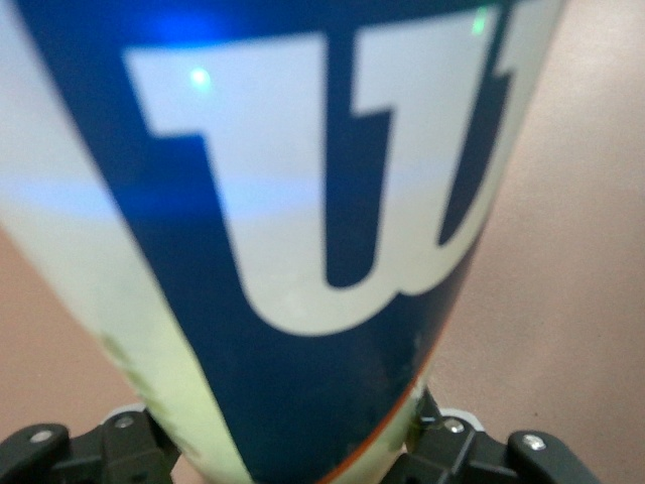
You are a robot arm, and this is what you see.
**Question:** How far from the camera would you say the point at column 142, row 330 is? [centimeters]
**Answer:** Roughly 6.2 cm from the viewpoint.

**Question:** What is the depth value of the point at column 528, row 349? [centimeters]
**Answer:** It's about 21.6 cm away.

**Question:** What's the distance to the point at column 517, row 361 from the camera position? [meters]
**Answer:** The camera is 0.211 m from the point at column 517, row 361.

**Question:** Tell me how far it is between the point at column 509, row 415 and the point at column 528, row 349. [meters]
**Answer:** My estimate is 0.043 m.

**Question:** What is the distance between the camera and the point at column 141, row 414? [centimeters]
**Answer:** 11.4 cm, roughly.

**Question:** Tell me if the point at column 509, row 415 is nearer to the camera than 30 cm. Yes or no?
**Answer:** yes

